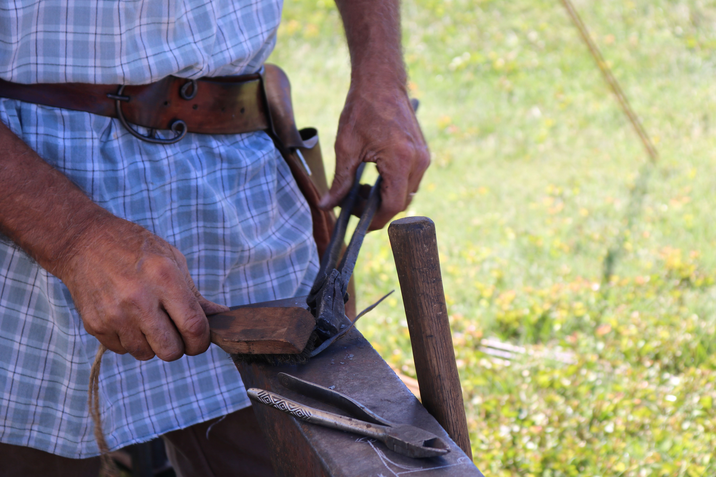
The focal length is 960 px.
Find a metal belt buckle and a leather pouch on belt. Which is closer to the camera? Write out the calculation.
Metal belt buckle: at (175, 124), depth ≈ 74.6 cm
Leather pouch on belt: at (301, 163), depth ≈ 86.0 cm
Comparison: 74.6 < 86.0
Closer to the camera: metal belt buckle
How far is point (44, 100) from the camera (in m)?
0.696
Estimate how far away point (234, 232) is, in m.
0.765
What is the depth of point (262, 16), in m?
0.780
